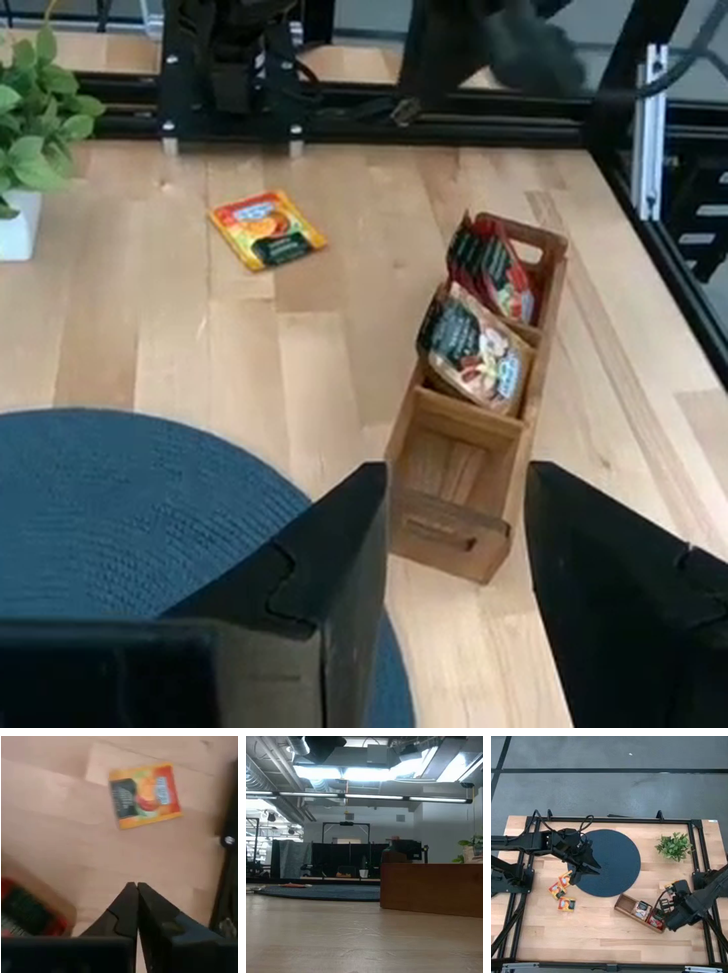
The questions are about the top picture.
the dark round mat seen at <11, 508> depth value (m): 0.37
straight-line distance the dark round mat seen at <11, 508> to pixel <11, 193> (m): 0.19
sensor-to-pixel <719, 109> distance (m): 0.70
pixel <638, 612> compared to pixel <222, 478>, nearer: pixel <638, 612>
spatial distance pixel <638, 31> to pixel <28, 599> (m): 0.64
